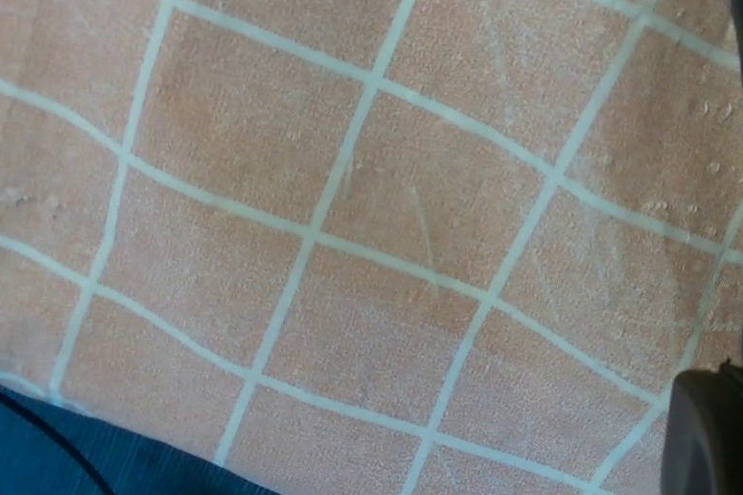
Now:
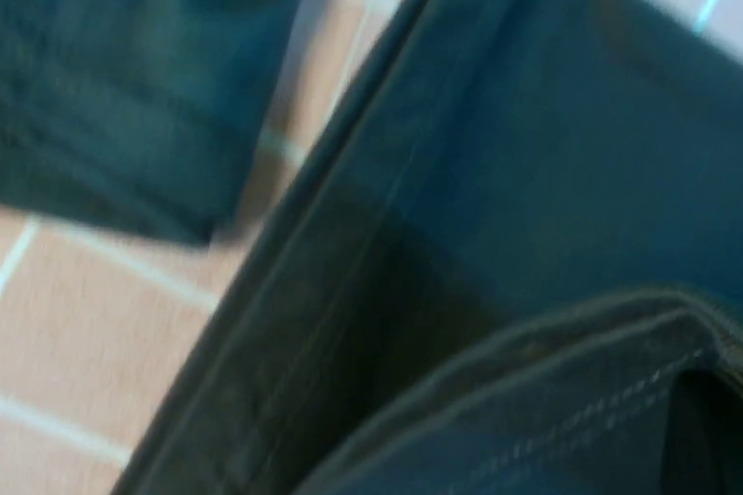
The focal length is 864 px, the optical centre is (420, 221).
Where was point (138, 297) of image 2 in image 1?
out of view
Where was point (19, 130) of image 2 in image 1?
out of view
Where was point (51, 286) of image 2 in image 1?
out of view
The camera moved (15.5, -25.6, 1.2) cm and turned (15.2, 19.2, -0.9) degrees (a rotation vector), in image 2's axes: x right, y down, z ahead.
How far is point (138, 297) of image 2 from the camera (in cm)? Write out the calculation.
In image 1: out of view, so can't triangulate
Depth by eye ≈ 19.7 cm
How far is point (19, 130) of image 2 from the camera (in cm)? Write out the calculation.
In image 1: out of view, so can't triangulate
Depth by eye ≈ 17.9 cm
